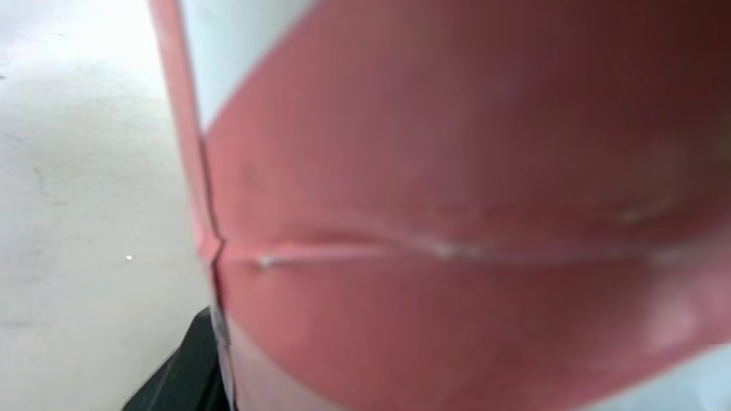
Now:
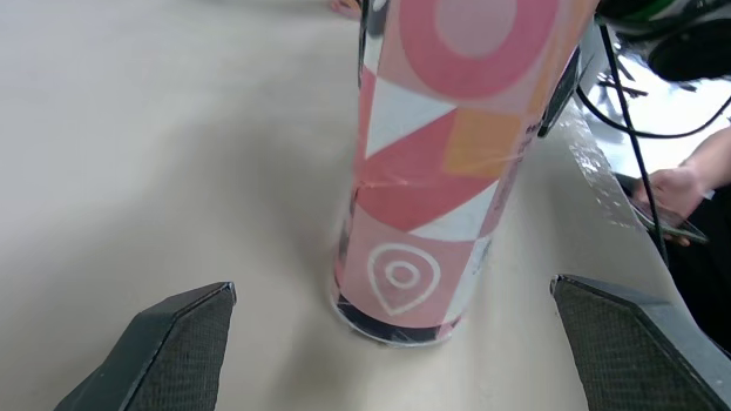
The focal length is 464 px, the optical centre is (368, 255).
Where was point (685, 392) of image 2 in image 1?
on the gripper
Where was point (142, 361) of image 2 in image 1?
on the gripper
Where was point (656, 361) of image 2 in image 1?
on the gripper
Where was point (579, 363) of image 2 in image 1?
on the gripper
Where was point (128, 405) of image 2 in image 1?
on the gripper
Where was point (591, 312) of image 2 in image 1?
on the gripper
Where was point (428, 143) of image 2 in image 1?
moved
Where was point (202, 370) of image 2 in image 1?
on the gripper
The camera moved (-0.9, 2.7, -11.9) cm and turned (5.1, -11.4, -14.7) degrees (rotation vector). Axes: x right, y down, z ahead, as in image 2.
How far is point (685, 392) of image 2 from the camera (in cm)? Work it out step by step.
Match in image 1: it moves with the camera, so can't triangulate
Estimated depth ≈ 6.3 cm
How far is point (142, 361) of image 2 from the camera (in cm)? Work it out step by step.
Match in image 1: it moves with the camera, so can't triangulate
Estimated depth ≈ 6.5 cm
